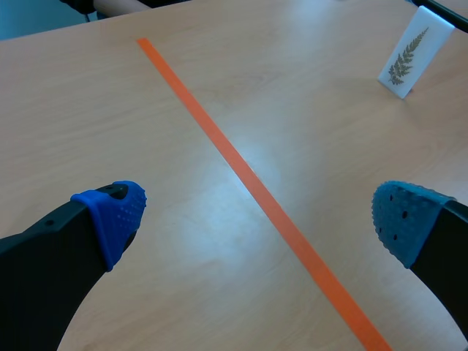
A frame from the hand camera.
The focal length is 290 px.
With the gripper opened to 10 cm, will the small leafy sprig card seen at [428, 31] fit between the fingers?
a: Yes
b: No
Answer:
a: Yes
